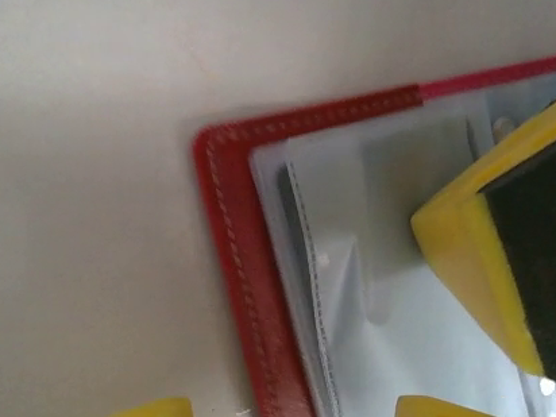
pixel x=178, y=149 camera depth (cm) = 11
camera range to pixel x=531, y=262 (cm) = 8
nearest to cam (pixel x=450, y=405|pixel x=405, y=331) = pixel x=450, y=405
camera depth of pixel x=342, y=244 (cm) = 13
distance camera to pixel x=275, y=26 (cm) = 12
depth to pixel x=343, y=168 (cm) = 13
